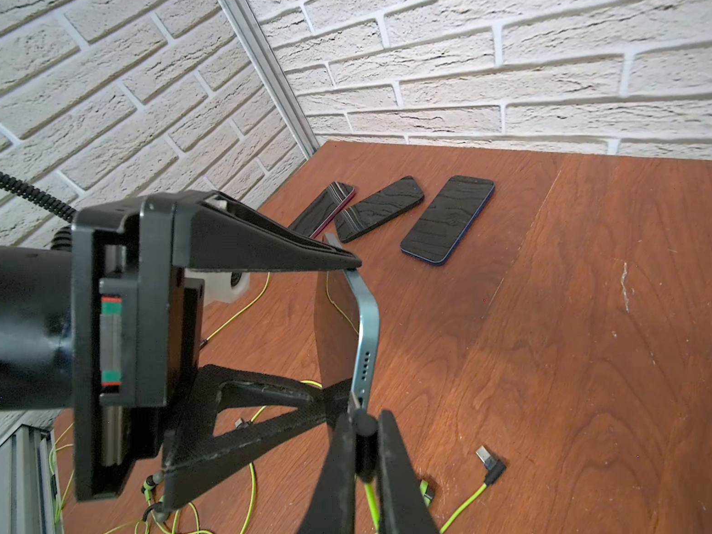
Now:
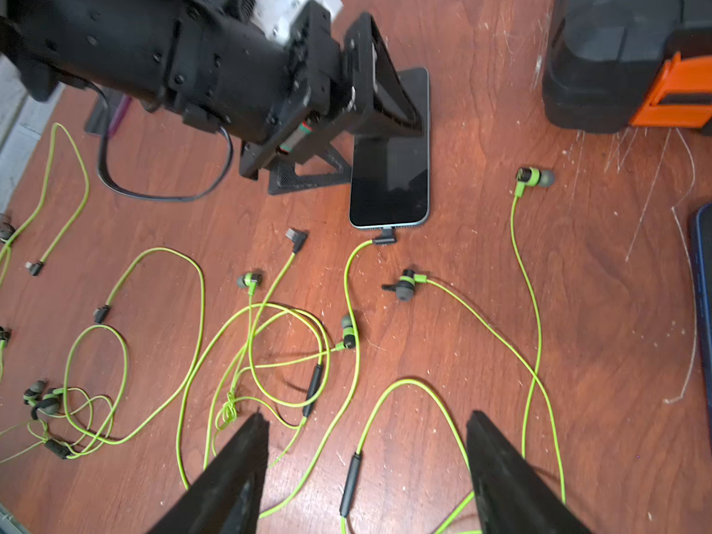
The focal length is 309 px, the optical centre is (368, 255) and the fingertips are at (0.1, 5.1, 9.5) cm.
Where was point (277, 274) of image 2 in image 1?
[459, 502]
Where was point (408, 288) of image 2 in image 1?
out of view
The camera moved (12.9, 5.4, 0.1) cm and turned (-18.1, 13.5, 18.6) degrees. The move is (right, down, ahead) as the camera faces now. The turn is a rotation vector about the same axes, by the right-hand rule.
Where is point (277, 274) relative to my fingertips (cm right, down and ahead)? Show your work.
In image 1: (459, 502)
Lens distortion: small
Without the rotation = (459, 502) rotated by (18.1, -13.5, -18.6) degrees = (421, 342)
Parallax in x = 421 - 277 = 144 px
Pixels from centre = 421 - 368 = 53 px
Depth = (focal length * move right - pixels from centre * move ahead) / parallax = (309 * 12.9 - 53 * 0.1) / 144 = (3986.1 - 5.3) / 144 = 3980.8 / 144 = 27.6 cm
Right of the camera ≈ -8.1 cm
Down from the camera ≈ 1.5 cm
Offset = (right, down, depth) - fingertips = (-8.1, 1.5, 27.6) - (0.1, 5.1, 9.5) = (-8.2, -3.6, 18.1) cm
Between the fingers? no
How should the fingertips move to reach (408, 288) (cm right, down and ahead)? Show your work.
In image 1: out of view, so can't triangulate
Depth ≈ 22.8 cm
Right of the camera ≈ 3.0 cm
Down from the camera ≈ 2.2 cm
Offset = (right, down, depth) - fingertips = (3.0, 2.2, 22.8) - (0.1, 5.1, 9.5) = (2.9, -2.9, 13.3) cm
Between the fingers? no
